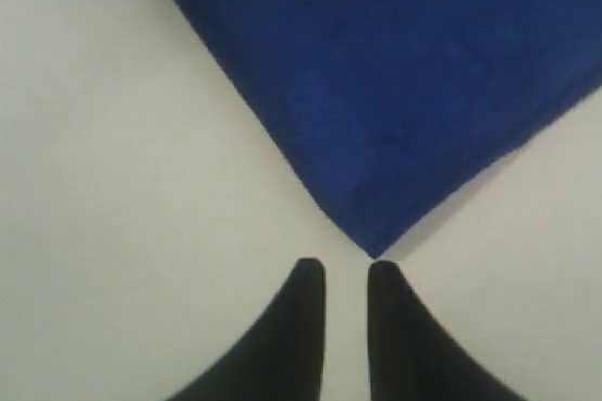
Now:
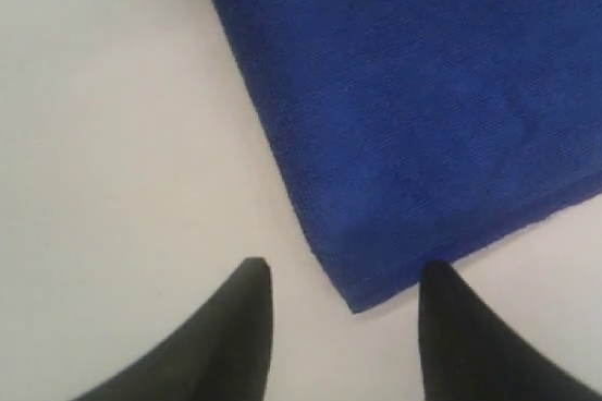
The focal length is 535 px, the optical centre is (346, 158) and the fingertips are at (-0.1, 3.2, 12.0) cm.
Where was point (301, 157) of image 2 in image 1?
[297, 138]
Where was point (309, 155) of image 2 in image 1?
[304, 135]
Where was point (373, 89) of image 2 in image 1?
[345, 67]
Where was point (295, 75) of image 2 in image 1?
[277, 71]
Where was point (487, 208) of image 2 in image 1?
[467, 145]
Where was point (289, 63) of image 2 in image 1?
[269, 62]
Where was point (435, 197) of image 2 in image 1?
[421, 145]
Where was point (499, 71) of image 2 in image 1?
[451, 24]
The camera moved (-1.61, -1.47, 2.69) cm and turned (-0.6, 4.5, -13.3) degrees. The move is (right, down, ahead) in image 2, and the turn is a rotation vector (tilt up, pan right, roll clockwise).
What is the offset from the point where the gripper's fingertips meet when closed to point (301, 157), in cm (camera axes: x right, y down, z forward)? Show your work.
Match in image 1: (297, 138)
Lens distortion: small
With the camera's turn undone = (297, 138) rotated by (0.6, -4.5, 13.3) degrees = (261, 116)
Shift in y = 116 - 157 = -41 px
Pixels from centre = 116 - 158 = -42 px
Depth = (focal length * move down - pixels from centre * move ahead) / shift = (535 * (-1.47) - (-42) * 2.69) / (-41) = (-786.45 - (-112.98)) / (-41) = -673.47 / (-41) = 16.4 cm
Right of the camera = (x - centre x) * depth / focal length = (301 - 346) * 16.4 / 535 = -1.4 cm
Down from the camera = (y - centre y) * depth / focal length = (157 - 158) * 16.4 / 535 = 0.0 cm
From the fingertips = (right, down, depth) - fingertips = (-1.4, 0.0, 16.4) - (-0.1, 3.2, 12.0) = (-1.3, -3.2, 4.4) cm
Would the fingertips close on that exact spot? no
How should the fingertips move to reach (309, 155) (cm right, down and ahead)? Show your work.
Match in image 1: (304, 135)
Lens distortion: small
With the camera's turn undone = (304, 135) rotated by (0.6, -4.5, 13.3) degrees = (269, 115)
Shift in x = 269 - 309 = -40 px
Pixels from centre = 269 - 346 = -77 px
Depth = (focal length * move right - pixels from centre * move ahead) / shift = (535 * (-1.61) - (-77) * 2.69) / (-40) = (-861.35 - (-207.13)) / (-40) = -654.22 / (-40) = 16.4 cm
Right of the camera = (x - centre x) * depth / focal length = (309 - 346) * 16.4 / 535 = -1.1 cm
Down from the camera = (y - centre y) * depth / focal length = (155 - 158) * 16.4 / 535 = -0.1 cm
From the fingertips = (right, down, depth) - fingertips = (-1.1, -0.1, 16.4) - (-0.1, 3.2, 12.0) = (-1.0, -3.3, 4.4) cm
Would the fingertips close on that exact spot? no
